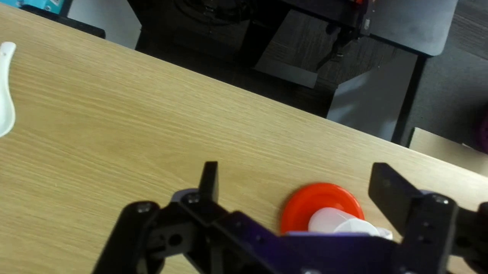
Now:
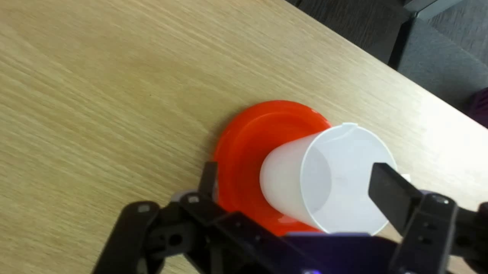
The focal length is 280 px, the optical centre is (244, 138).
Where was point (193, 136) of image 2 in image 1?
[268, 211]
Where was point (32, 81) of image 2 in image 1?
hidden
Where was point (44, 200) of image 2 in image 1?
hidden
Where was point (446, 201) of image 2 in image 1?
on the gripper
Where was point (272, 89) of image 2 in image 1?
[311, 175]
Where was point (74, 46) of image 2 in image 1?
hidden
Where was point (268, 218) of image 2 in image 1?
hidden
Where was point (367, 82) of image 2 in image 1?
[374, 157]
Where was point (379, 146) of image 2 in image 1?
[370, 228]
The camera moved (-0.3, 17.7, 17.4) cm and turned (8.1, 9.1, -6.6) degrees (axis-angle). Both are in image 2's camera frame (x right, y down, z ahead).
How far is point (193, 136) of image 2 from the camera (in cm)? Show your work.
In image 1: (268, 211)
Lens distortion: small
Corrected for the turn = (268, 211) rotated by (-8.1, -9.1, 6.6) degrees = (212, 255)
Disparity in y = 255 - 136 = 119 px
Pixels from centre = 255 - 138 = 117 px
Depth = (focal length × move down - pixels from centre × move ahead) / disparity = (280 × 17.7 - 117 × 17.4) / 119 = (4956 - 2035.8) / 119 = 2920.2 / 119 = 24.5 cm
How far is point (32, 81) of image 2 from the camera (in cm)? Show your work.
In image 1: hidden, so can't triangulate
Depth by eye ≈ 21.6 cm
